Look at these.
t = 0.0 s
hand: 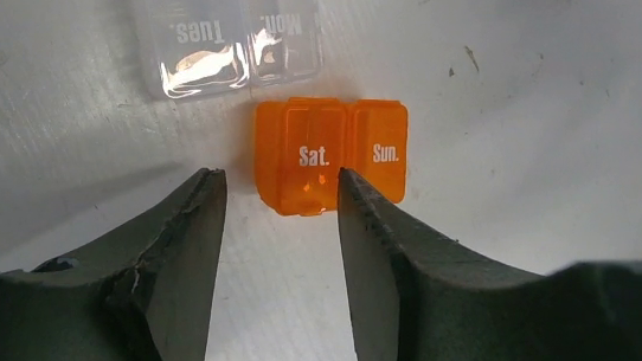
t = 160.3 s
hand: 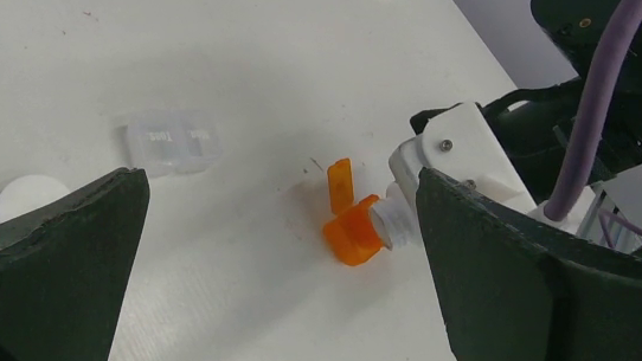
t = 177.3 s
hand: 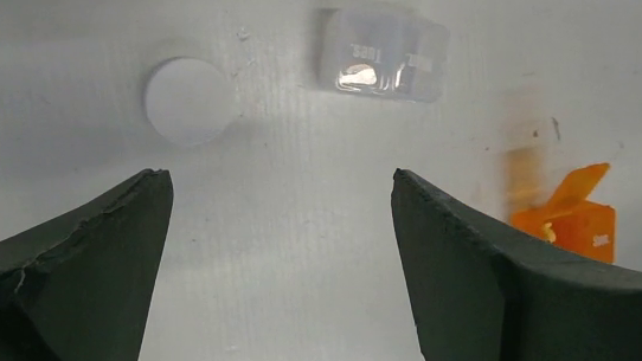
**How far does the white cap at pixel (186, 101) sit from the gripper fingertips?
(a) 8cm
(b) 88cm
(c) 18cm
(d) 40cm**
a

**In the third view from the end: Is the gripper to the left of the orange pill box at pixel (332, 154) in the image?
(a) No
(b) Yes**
b

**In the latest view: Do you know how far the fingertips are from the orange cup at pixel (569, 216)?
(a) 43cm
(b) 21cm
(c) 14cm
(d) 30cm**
b

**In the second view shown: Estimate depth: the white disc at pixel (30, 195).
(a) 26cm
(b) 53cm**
a

